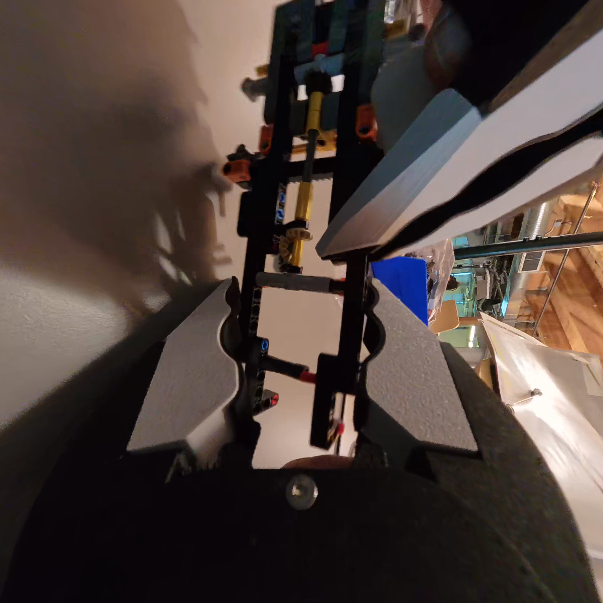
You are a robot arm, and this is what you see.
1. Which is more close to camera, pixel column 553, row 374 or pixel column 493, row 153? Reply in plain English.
Looks like pixel column 493, row 153.
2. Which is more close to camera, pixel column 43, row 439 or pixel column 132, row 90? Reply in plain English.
Looks like pixel column 43, row 439.
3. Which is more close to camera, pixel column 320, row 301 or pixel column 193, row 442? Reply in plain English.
Looks like pixel column 193, row 442.
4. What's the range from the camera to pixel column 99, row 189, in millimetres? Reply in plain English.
It's about 93 mm away.
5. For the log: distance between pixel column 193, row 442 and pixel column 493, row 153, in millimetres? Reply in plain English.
About 111 mm, straight-line.
